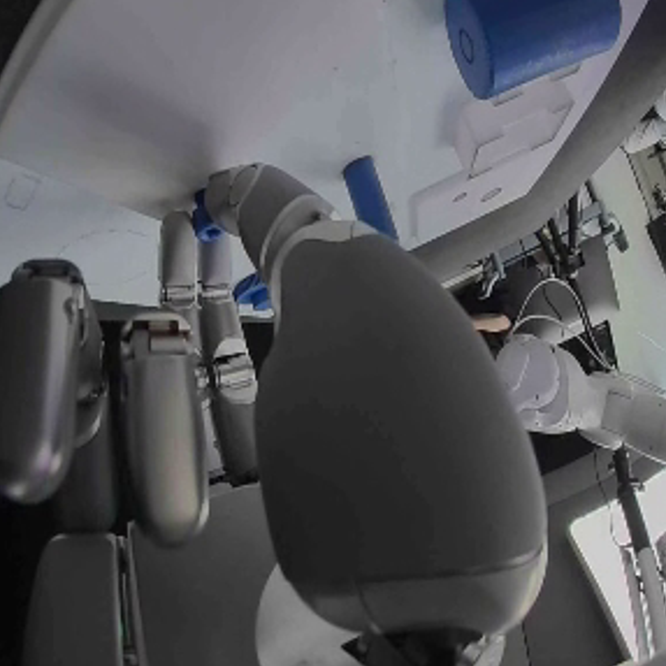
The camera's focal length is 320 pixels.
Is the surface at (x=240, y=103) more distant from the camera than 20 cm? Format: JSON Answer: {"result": false}
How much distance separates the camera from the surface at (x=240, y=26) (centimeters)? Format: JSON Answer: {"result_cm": 6.0}
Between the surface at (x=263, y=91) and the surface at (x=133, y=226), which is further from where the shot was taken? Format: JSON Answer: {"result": "surface at (x=133, y=226)"}
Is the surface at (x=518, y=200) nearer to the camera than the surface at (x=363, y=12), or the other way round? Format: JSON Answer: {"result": "surface at (x=363, y=12)"}
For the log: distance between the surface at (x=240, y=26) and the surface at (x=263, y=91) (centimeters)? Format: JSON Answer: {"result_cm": 2.2}
